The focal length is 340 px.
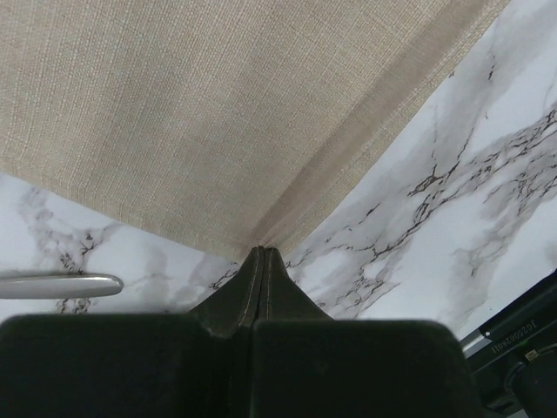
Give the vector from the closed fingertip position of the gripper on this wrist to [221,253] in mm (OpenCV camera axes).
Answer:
(-23, 1, 18)

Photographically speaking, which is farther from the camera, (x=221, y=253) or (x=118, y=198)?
(x=221, y=253)

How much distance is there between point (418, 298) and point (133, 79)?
6.97 inches

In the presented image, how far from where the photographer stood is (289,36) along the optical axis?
116 millimetres

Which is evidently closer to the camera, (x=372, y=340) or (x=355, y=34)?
(x=372, y=340)

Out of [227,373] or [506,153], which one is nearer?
[227,373]

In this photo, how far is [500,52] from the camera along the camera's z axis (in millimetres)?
121

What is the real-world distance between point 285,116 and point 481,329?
0.187m

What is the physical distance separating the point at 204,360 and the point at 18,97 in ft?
0.425

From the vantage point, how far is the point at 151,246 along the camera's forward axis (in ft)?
0.545

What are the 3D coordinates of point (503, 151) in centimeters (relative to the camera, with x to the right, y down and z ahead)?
(9.4, -2.6, 14.3)

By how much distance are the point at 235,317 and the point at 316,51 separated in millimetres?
93

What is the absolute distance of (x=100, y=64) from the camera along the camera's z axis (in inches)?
4.63

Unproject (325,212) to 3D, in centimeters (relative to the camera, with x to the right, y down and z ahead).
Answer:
(2.0, 0.0, 15.4)

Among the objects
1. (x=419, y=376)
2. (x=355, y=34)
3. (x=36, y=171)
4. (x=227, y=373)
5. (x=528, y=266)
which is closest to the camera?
(x=419, y=376)

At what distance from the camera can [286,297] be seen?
91mm

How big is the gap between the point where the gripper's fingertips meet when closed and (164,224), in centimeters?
4.9

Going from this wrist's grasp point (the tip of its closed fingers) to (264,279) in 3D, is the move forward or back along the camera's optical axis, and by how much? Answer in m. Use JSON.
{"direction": "back", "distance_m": 0.044}

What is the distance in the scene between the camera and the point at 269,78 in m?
0.123

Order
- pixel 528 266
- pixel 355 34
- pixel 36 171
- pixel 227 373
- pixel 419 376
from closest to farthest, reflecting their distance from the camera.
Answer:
pixel 419 376, pixel 227 373, pixel 355 34, pixel 36 171, pixel 528 266

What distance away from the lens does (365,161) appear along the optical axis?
0.463ft

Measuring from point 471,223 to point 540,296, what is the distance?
8.1 cm

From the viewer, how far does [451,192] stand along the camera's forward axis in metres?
0.153

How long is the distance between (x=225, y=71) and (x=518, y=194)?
0.458 ft

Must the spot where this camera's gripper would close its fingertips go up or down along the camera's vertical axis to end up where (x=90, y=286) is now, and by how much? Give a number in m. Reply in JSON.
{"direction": "down", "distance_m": 0.019}

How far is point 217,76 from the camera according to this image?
122mm

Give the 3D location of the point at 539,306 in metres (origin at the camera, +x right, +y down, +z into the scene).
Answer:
(0.155, 0.056, 0.202)
